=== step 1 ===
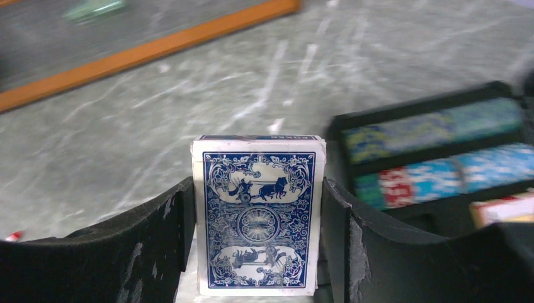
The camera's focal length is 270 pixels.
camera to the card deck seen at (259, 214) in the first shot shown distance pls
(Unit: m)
0.140 metres.

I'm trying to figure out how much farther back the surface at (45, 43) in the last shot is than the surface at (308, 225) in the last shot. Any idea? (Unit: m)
0.291 metres.

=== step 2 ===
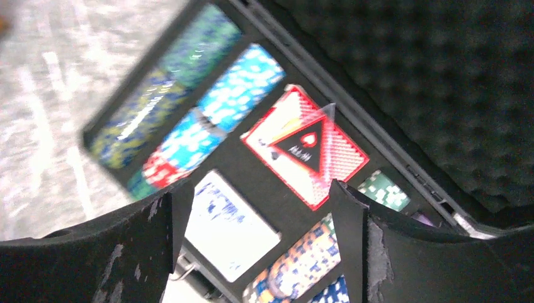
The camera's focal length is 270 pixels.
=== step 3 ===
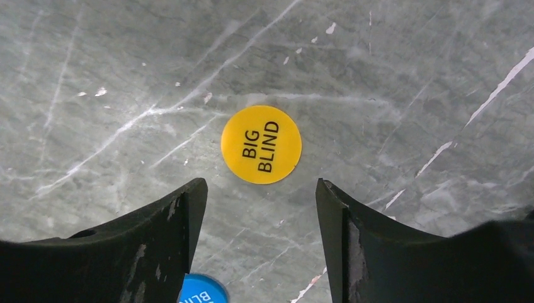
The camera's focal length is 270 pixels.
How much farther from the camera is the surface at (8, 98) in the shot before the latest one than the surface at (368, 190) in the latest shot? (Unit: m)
0.151 metres.

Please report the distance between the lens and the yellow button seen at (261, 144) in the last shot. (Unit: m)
0.170 metres.

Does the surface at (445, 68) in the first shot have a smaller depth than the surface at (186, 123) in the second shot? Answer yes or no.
No.

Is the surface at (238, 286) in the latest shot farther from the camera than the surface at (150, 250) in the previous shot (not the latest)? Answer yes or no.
Yes.

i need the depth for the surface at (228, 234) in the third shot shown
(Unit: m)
0.193 metres.

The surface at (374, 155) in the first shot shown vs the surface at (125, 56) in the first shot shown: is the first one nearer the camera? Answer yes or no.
Yes.

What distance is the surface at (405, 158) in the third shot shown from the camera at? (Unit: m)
0.173 metres.

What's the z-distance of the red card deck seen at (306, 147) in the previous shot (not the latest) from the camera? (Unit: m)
0.229 metres.

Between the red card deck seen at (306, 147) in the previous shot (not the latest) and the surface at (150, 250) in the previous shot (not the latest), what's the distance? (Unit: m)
0.155 metres.

